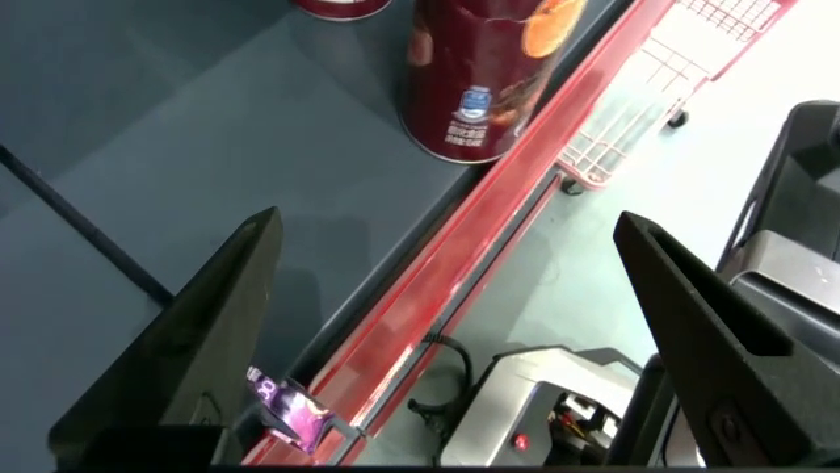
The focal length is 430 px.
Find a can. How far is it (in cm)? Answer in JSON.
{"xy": [486, 45], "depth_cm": 15.4}
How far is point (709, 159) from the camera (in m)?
1.465
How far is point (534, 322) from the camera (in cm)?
116.0
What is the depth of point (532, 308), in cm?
117.7
